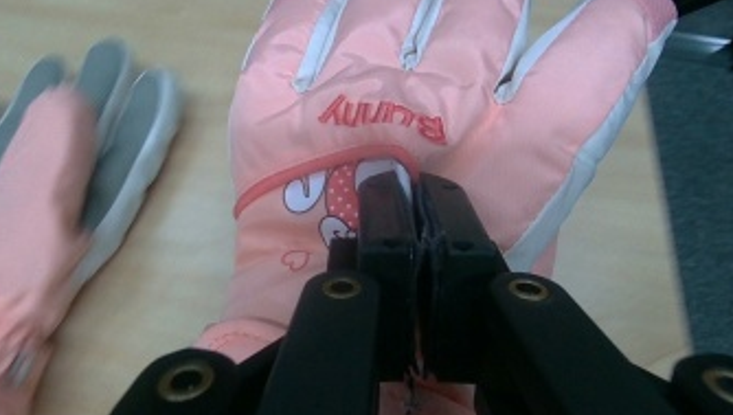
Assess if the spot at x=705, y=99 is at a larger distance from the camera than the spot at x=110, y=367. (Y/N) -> Y
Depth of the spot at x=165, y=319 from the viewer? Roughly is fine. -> approx. 21 cm
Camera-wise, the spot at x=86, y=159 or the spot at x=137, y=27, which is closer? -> the spot at x=86, y=159
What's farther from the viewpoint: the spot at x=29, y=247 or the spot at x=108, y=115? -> the spot at x=108, y=115
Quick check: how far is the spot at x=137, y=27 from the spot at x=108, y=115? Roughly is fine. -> approx. 10 cm
